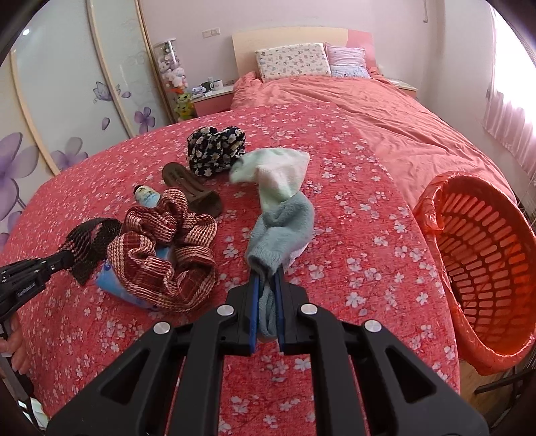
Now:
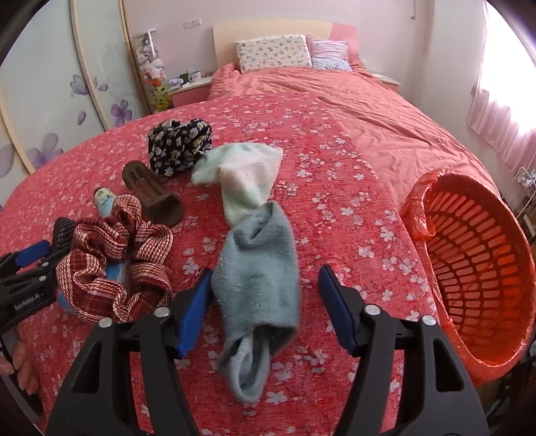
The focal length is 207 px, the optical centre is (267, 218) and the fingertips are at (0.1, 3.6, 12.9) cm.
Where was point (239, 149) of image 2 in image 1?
[271, 154]
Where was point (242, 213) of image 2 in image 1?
[275, 207]
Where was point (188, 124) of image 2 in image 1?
[228, 131]
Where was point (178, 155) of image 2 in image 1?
[218, 157]
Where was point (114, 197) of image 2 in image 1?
[157, 193]
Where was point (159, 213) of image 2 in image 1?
[201, 207]
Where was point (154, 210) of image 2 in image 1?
[196, 205]
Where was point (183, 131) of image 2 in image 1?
[223, 137]
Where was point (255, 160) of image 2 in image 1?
[286, 163]
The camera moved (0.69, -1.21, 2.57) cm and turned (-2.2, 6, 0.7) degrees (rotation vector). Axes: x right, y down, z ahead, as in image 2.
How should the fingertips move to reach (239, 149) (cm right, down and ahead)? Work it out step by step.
In image 1: (271, 154)
Lens distortion: too large to triangulate
Estimated depth: about 15.4 cm
Right of the camera: about -2.2 cm
Down from the camera: about -5.4 cm
From the fingertips = (right, down, depth) - fingertips = (-2.2, -5.4, 15.4) - (0.1, 3.6, 12.9) = (-2.3, -9.0, 2.5) cm
Would closing now pinch that exact spot? no
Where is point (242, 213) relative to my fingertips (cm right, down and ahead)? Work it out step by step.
In image 1: (275, 207)
Lens distortion: small
Corrected for the turn = (275, 207) rotated by (2.2, -6, -0.7) degrees = (253, 199)
Parallax in y = 199 - 213 = -14 px
Pixels from centre = 199 - 218 = -19 px
Depth = (focal length * move down - pixels from centre * move ahead) / parallax = (207 * (-1.21) - (-19) * 2.57) / (-14) = (-250.47 - (-48.83)) / (-14) = -201.64 / (-14) = 14.4 cm
Right of the camera = (x - centre x) * depth / focal length = (242 - 267) * 14.4 / 207 = -1.7 cm
Down from the camera = (y - centre y) * depth / focal length = (213 - 218) * 14.4 / 207 = -0.3 cm
From the fingertips = (right, down, depth) - fingertips = (-1.7, -0.3, 14.4) - (0.1, 3.6, 12.9) = (-1.8, -3.9, 1.5) cm
Would closing now pinch that exact spot? no
